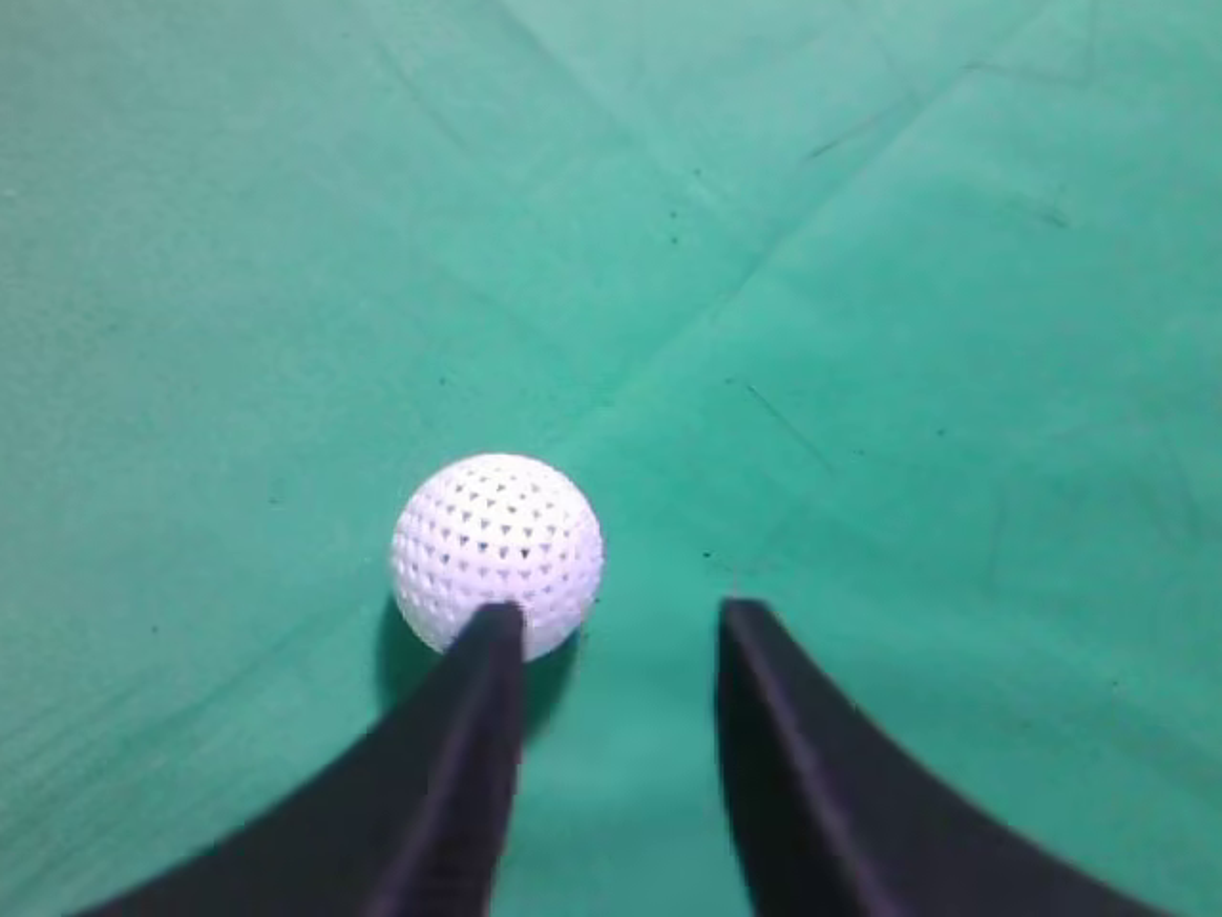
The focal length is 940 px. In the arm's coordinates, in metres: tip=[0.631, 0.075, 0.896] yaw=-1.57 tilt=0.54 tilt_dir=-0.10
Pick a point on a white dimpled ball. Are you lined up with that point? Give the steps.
White dimpled ball: pixel (499, 530)
Where the gripper would land: (599, 640)
Offset right in the image ≈ -0.020 m
Offset up in the image ≈ 0.021 m
Image right, in the arm's axes = (cos(yaw), sin(yaw)) = (cos(-1.57), sin(-1.57)) = (0.001, -1.000)
Image up, in the arm's axes = (-sin(yaw), cos(yaw)) = (1.000, 0.001)
Move = offset right × image right + offset up × image up = -0.020 × (0.001, -1.000) + 0.021 × (1.000, 0.001) = (0.021, 0.020) m
Goal = tip + move = (0.631, 0.075) + (0.021, 0.020) = (0.652, 0.095) m
Length of the move = √(0.021² + 0.020²) = 0.029 m
Lined up (within 0.02 m)? 0.029 ≥ 0.02, so no
